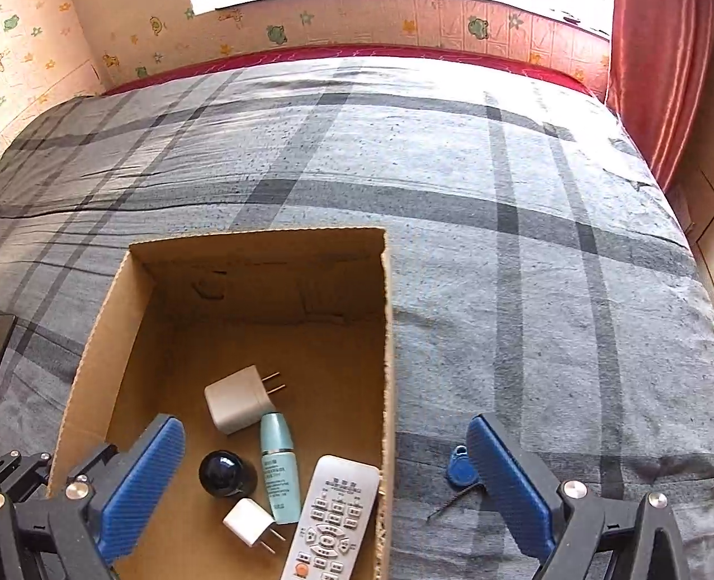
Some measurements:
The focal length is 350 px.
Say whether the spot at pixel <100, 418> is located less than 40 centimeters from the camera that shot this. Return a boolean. true
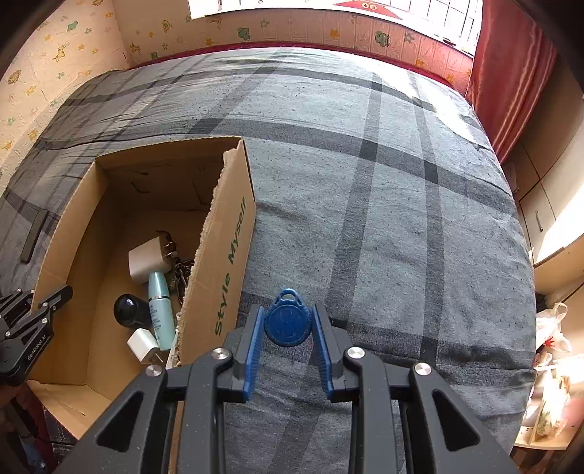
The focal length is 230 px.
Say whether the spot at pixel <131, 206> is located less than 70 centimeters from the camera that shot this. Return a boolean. true
